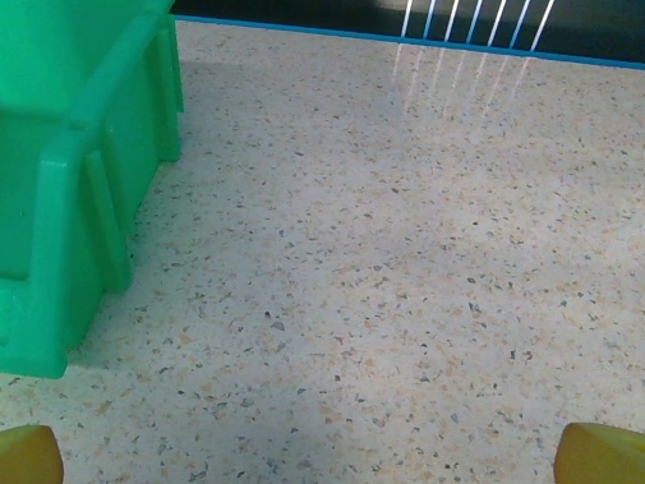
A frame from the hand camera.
Q1. Give me the depth of the surface at (x=461, y=176). Answer in cm. Answer in a sentence.
A1. The camera is 28.4 cm from the surface at (x=461, y=176).

Q2. How much distance separates the camera from the surface at (x=341, y=165), in cm? Tell me briefly.
A2. Roughly 28.0 cm from the viewpoint.

Q3. Distance from camera to the surface at (x=273, y=395): does it exceed 40 cm? Yes or no?
A3. no

Q4. How far off is the surface at (x=580, y=346) from whoever took this picture, in cm? Answer in a sentence.
A4. The camera is 20.8 cm from the surface at (x=580, y=346).

Q5. Which is further off, the surface at (x=456, y=166) or the surface at (x=537, y=5)? Answer in a sentence.
A5. That would be the surface at (x=537, y=5).

Q6. How far is the surface at (x=372, y=285) from me, looking through this camera, in cm? Tell me briefly.
A6. Close to 22.0 cm.

